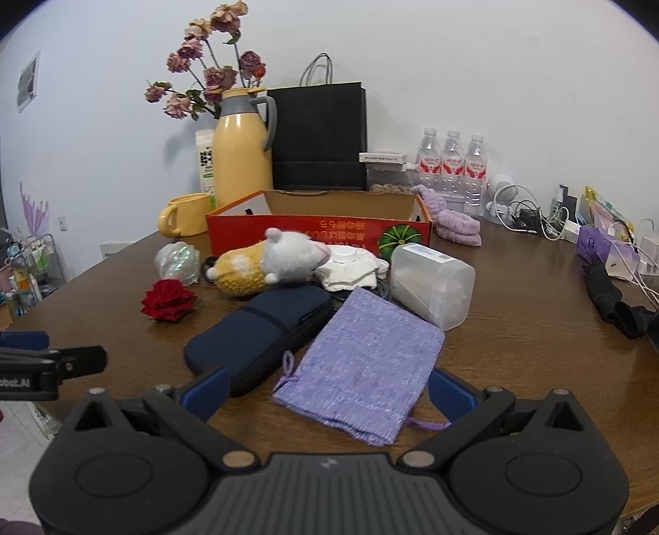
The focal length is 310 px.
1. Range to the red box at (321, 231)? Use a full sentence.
From the lens, the red box at (321, 231) is about 40.9 centimeters away.
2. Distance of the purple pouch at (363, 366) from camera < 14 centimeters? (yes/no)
no
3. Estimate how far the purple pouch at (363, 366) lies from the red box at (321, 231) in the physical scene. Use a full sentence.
A string stretched from the red box at (321, 231) to the purple pouch at (363, 366) would measure 23.2 centimeters.
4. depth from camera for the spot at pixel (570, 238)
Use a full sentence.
The camera sees the spot at pixel (570, 238) at a depth of 60.0 centimeters.
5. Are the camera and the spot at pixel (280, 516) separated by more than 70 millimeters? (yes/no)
no
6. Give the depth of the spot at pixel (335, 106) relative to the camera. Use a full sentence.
The distance between the lens and the spot at pixel (335, 106) is 62.9 centimeters.
